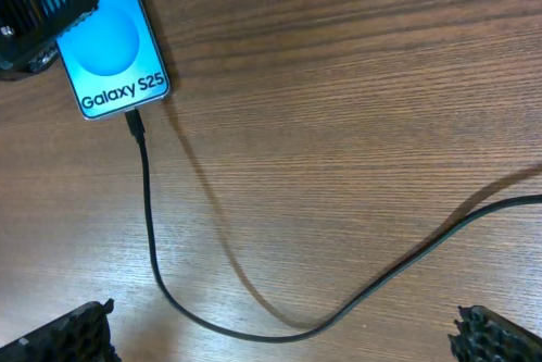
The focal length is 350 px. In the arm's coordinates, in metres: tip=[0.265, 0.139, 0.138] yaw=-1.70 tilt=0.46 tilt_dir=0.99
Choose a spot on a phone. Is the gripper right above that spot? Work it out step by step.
Phone: at (110, 52)
Going straight down, the gripper lands at: (373, 201)
Error right in the picture: about -0.194 m
Error up in the picture: about 0.097 m
Picture right, in the arm's axes = (cos(yaw), sin(yaw)) = (cos(-1.70), sin(-1.70)) = (-0.129, -0.992)
Picture up, in the arm's axes = (-sin(yaw), cos(yaw)) = (0.992, -0.129)
Move = error right * picture right + error up * picture up = -0.194 * (-0.129, -0.992) + 0.097 * (0.992, -0.129) = (0.121, 0.180) m
Goal = tip + move = (0.265, 0.139) + (0.121, 0.180) = (0.386, 0.319) m
Distance to move = sqrt(0.121^2 + 0.180^2) = 0.217 m
Lined up (within 0.02 m)? 0.217 >= 0.02, so no
